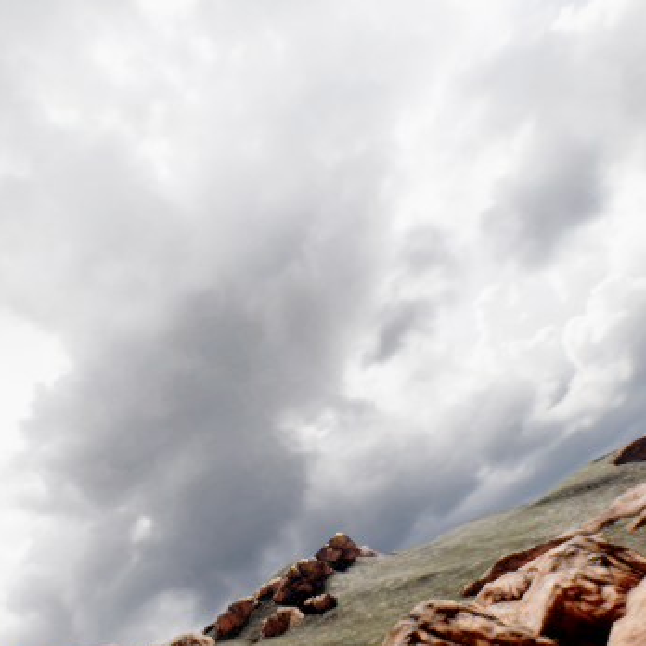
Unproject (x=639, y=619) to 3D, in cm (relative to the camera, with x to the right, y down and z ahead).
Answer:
(2245, 2144, 4013)

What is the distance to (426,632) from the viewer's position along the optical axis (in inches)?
1756

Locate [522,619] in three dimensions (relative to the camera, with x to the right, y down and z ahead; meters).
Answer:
(17.41, 26.33, 48.83)

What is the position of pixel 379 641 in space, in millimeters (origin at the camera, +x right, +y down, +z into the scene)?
(6486, 37006, 62731)

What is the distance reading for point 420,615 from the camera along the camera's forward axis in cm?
4869

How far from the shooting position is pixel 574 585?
46812 millimetres

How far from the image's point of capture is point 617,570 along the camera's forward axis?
48.4m

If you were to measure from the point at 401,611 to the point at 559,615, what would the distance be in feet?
107

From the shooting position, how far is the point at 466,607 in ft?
157

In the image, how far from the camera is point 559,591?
4564cm

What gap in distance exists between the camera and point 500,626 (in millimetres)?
45209

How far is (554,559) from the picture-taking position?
172 feet

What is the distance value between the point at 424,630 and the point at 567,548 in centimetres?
1682

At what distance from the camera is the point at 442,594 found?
72.9 m
